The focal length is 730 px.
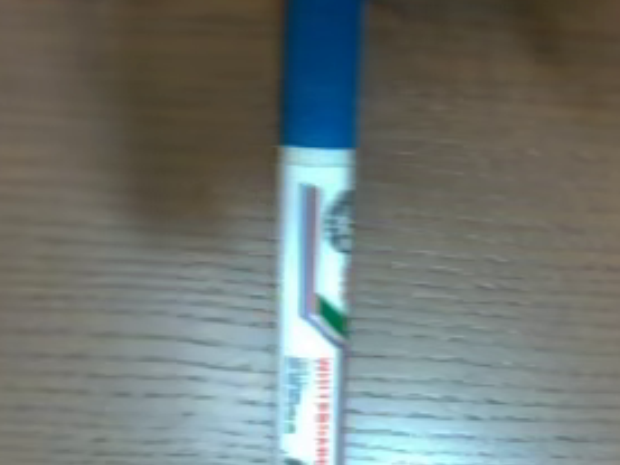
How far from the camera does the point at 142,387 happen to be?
17.5cm

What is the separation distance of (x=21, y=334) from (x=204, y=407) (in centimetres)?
4.5

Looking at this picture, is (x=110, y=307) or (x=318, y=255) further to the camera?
(x=110, y=307)

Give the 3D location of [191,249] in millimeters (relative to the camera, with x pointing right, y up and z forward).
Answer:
(-26, -4, 168)

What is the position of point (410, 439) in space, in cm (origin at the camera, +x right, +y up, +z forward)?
(2.5, -5.1, 17.4)

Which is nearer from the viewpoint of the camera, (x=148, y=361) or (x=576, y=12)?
(x=576, y=12)

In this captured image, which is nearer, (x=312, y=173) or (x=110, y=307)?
(x=312, y=173)

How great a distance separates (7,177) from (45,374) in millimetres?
46

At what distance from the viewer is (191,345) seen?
172mm

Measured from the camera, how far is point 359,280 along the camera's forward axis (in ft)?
0.550

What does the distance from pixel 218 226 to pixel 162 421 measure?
0.049m

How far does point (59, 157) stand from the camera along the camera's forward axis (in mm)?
167

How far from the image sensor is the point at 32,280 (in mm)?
172

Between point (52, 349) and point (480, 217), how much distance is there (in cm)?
10.3

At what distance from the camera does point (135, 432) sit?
177 mm

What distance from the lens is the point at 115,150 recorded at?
166 millimetres

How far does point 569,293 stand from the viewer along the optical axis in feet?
0.541

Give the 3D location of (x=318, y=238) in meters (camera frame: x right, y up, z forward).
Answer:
(0.002, -0.001, 0.150)

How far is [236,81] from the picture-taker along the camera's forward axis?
161 mm

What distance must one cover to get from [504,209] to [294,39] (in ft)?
0.195

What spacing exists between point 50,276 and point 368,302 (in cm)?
7.2
